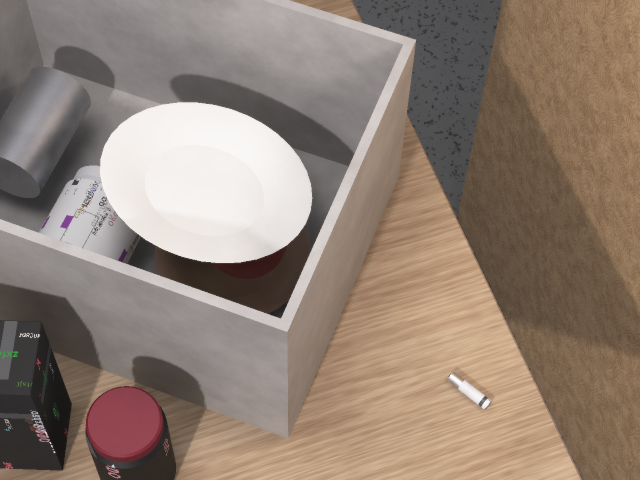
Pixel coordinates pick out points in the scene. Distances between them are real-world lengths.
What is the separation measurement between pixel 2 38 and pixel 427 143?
43.39 inches

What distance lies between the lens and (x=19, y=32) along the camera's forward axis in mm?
1321

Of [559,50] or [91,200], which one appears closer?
[91,200]

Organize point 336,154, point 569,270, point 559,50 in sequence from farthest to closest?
1. point 569,270
2. point 559,50
3. point 336,154

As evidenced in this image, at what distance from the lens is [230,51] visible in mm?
1257

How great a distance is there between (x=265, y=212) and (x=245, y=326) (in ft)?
0.562

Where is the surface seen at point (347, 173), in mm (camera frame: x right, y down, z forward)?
(22, -54, 1086)

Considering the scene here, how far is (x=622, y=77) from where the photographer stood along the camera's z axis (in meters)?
1.460

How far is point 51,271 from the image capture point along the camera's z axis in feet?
3.565

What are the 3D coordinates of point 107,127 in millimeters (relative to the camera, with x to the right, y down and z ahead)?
(-217, -115, 1366)

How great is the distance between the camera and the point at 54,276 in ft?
3.586

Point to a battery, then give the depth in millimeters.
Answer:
(469,390), 1221 millimeters

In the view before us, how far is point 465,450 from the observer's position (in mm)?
1203

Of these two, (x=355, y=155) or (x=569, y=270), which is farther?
(x=569, y=270)

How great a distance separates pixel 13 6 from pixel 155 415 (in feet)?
1.475

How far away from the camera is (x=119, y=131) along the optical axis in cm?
118.1

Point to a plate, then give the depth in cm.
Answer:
[206,182], 118.7 cm

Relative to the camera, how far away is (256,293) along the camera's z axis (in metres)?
1.268

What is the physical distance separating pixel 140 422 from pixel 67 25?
1.459ft
